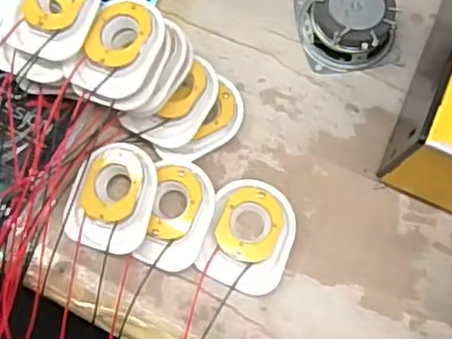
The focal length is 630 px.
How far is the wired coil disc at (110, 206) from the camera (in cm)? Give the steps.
Endpoints: (130, 143), (96, 251)
Actual size ≈ 6.1 cm
Apparent size = √((130 − 96)² + (251 − 143)²) = 113 px
Distance from the camera = focal length × actual size ÷ apparent size = 630 × 6.1 ÷ 113 = 34.0 cm
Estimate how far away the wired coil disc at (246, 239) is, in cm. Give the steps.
Endpoints: (266, 183), (233, 290)
Actual size ≈ 6.0 cm
Apparent size = √((266 − 233)² + (290 − 183)²) = 112 px
Distance from the camera = focal length × actual size ÷ apparent size = 630 × 6.0 ÷ 112 = 33.8 cm
